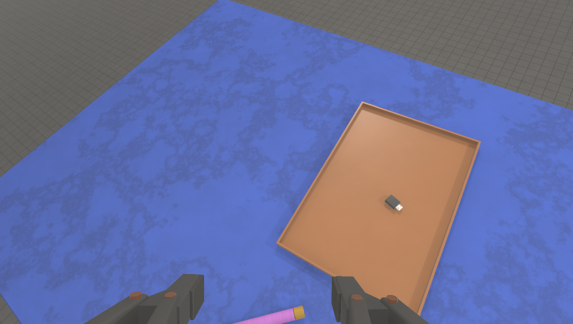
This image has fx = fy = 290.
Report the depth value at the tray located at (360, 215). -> 44.0 centimeters from the camera.
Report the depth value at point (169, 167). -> 53.3 centimeters from the camera.
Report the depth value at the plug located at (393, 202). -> 43.7 centimeters from the camera.
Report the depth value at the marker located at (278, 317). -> 37.4 centimeters from the camera.
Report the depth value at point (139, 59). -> 179.6 centimeters from the camera.
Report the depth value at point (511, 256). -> 39.0 centimeters from the camera.
